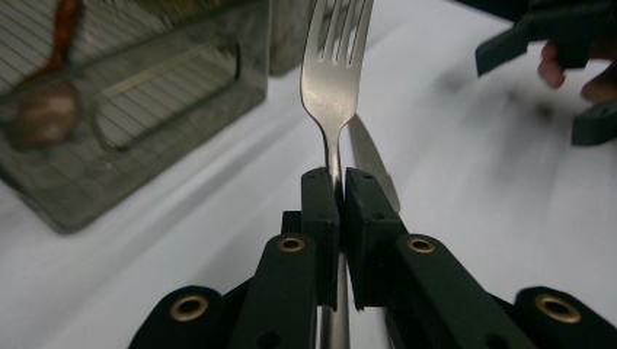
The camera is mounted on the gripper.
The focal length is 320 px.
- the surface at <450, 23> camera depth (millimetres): 359
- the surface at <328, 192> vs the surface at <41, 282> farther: surface at <41, 282>
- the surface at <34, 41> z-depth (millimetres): 233
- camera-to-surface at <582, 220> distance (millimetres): 200
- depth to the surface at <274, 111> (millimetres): 223
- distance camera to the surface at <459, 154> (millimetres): 222
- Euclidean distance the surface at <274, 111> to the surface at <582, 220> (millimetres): 215
